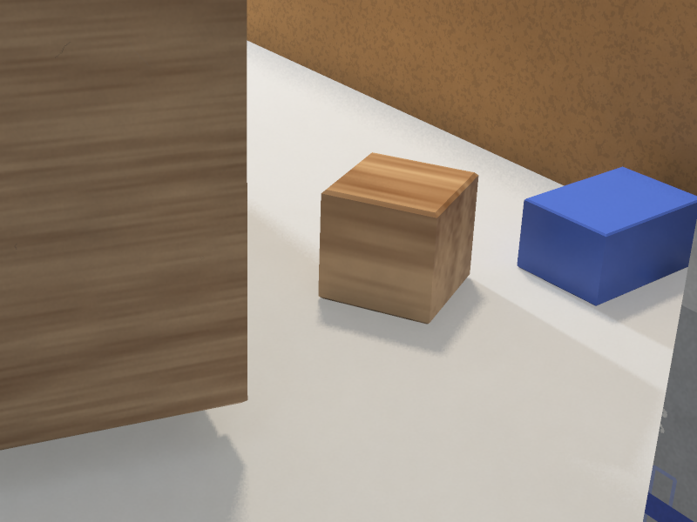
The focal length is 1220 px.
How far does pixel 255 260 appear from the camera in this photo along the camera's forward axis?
0.336 metres

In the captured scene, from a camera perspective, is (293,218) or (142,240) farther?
(293,218)

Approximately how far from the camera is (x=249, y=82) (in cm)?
47.4

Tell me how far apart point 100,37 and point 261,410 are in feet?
0.319

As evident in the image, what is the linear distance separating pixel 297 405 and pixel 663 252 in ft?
0.385

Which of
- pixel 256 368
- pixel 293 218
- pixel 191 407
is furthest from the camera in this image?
pixel 293 218

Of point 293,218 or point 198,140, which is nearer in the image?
point 198,140

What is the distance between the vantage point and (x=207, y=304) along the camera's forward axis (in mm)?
238

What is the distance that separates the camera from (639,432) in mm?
267

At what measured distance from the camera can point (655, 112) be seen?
35.4cm

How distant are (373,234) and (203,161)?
0.279 feet

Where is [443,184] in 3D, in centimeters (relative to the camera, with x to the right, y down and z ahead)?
(2.4, -2.0, 30.9)

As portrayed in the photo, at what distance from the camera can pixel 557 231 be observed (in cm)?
32.2

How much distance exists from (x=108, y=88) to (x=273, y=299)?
0.114 metres

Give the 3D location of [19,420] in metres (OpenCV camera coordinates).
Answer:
(-0.063, 0.030, 0.232)

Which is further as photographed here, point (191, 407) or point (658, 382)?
point (658, 382)

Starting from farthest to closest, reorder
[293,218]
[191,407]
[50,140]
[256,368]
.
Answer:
[293,218], [256,368], [191,407], [50,140]

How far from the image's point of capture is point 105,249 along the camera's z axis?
0.735 feet

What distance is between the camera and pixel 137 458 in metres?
0.252

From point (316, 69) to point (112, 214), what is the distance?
276mm

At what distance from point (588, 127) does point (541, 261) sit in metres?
0.067

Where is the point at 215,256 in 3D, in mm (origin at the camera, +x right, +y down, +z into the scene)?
(-25, -1, 234)

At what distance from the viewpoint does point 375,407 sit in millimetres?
272
